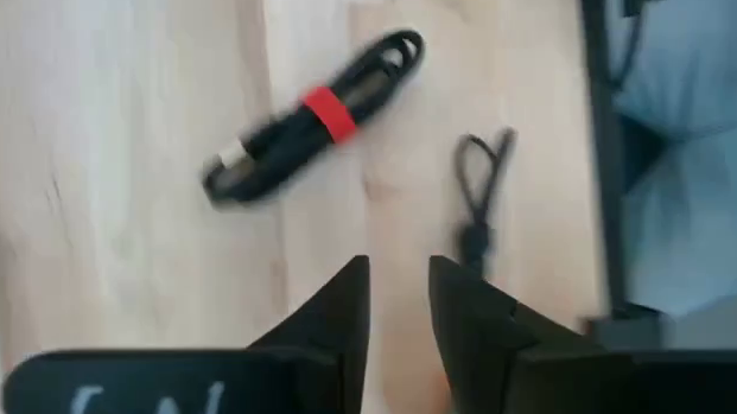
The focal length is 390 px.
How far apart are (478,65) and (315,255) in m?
0.15

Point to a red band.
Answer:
(330, 114)

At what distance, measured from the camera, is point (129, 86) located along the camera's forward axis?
0.645 ft

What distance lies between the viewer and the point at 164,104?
200 mm

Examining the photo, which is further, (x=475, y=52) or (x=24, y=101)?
(x=475, y=52)

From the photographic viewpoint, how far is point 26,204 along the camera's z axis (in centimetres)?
18.7

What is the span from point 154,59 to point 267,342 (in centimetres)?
19.4

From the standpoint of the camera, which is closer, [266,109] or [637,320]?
[266,109]

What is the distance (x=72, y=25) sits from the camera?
0.628 feet

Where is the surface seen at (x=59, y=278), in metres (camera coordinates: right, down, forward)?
(-0.154, 0.036, 0.189)

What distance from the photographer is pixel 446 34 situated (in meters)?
0.23

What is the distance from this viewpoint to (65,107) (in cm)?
19.0

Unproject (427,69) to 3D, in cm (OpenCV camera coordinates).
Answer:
(3.6, -8.3, 23.1)

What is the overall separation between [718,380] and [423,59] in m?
0.22

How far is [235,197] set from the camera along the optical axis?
7.38 inches

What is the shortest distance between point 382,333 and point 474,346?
0.16 meters

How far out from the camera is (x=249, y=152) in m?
0.19

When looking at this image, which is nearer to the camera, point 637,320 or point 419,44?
point 419,44
